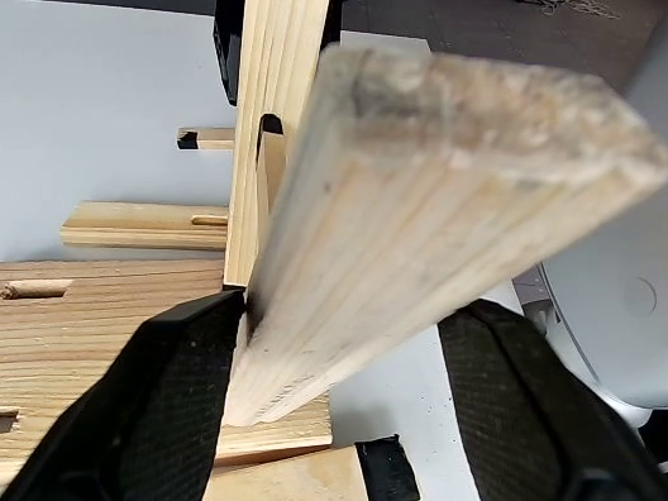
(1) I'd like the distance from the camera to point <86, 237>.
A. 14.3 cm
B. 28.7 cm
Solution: B. 28.7 cm
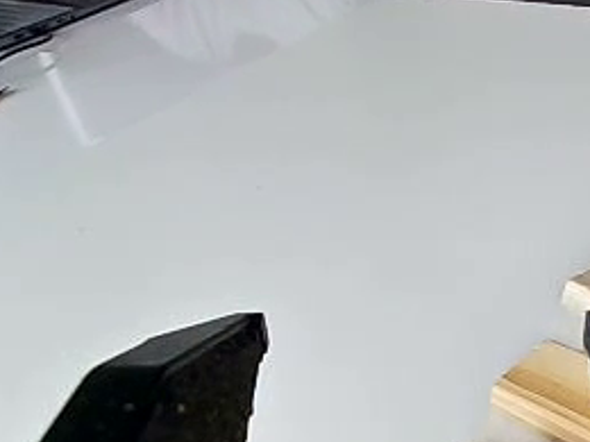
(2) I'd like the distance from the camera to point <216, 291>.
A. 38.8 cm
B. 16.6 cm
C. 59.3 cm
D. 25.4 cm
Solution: A. 38.8 cm
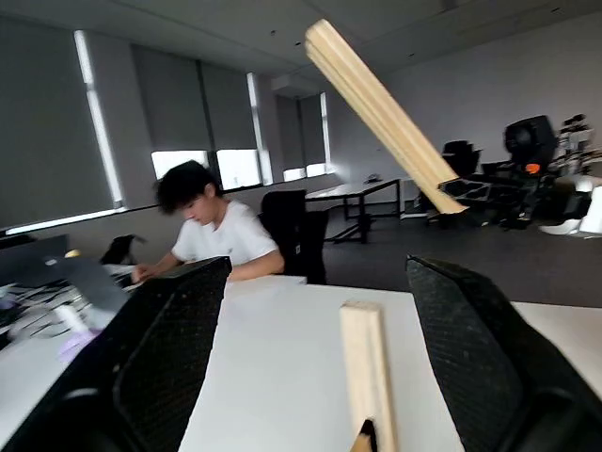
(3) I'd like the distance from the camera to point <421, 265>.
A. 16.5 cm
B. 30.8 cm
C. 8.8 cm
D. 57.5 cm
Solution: C. 8.8 cm
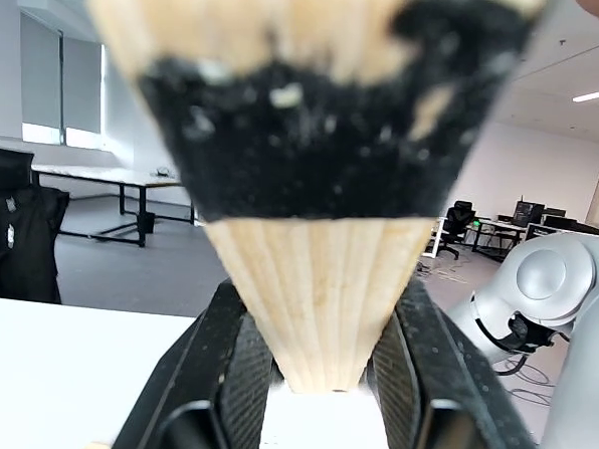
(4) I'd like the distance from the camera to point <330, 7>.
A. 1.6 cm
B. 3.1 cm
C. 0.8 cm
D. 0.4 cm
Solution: B. 3.1 cm
